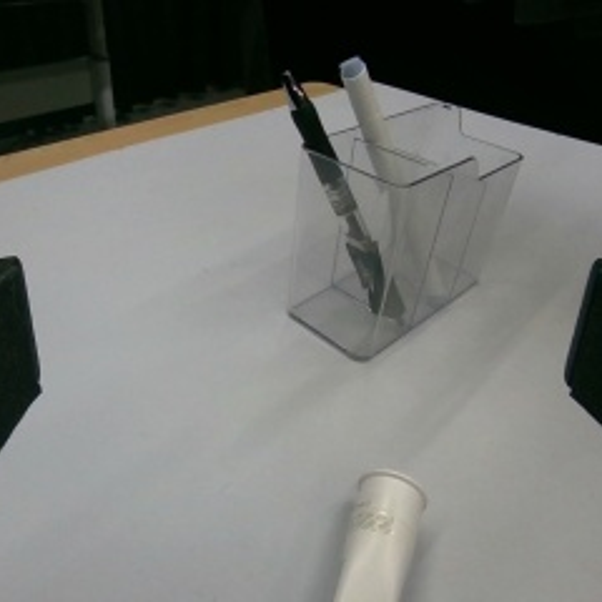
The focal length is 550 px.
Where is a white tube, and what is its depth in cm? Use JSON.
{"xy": [390, 497], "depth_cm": 19.8}
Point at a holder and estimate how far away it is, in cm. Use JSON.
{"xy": [430, 184], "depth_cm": 24.3}
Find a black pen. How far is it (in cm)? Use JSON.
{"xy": [362, 244], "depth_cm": 25.7}
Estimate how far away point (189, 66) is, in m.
2.634
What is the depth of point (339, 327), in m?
0.292
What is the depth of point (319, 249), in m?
0.277
